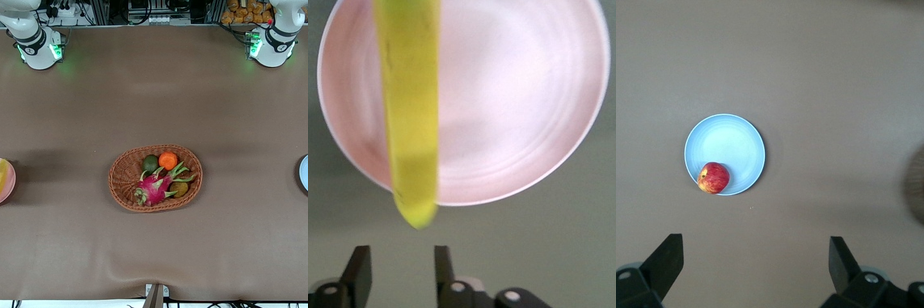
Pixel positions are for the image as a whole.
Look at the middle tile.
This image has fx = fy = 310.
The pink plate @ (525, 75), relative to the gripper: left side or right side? Right!
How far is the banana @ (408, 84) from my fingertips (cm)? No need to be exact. I'd put it at 9 cm.
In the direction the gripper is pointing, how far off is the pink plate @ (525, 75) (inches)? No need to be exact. 3 in more.
